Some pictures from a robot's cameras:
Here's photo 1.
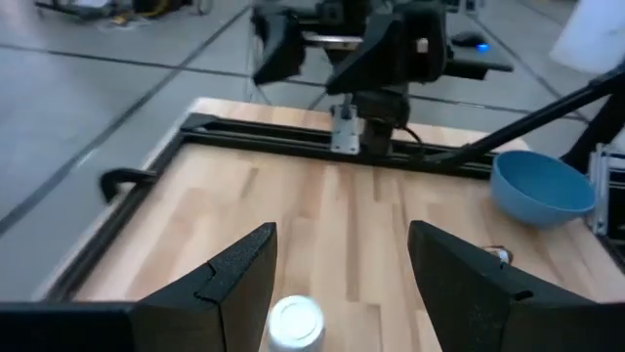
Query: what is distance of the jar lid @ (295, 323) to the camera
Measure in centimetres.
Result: The depth is 26 cm.
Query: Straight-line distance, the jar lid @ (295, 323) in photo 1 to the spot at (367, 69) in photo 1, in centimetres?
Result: Just about 21 cm.
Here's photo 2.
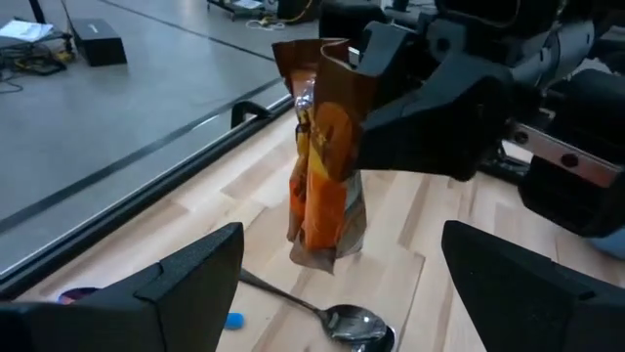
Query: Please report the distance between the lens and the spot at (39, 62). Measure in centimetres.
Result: 250 cm, roughly.
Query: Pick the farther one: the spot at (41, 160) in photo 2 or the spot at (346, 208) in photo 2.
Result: That's the spot at (41, 160) in photo 2.
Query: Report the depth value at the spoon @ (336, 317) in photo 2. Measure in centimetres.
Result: 34 cm.
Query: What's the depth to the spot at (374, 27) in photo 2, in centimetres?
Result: About 17 cm.
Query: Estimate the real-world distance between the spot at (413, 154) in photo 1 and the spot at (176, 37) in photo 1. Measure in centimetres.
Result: Close to 368 cm.
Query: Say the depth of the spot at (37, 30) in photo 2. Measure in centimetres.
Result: The spot at (37, 30) in photo 2 sits about 266 cm away.
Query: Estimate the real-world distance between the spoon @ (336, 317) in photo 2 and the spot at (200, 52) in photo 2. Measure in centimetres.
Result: Best guess: 343 cm.
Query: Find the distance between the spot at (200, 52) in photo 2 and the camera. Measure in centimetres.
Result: It's about 321 cm away.
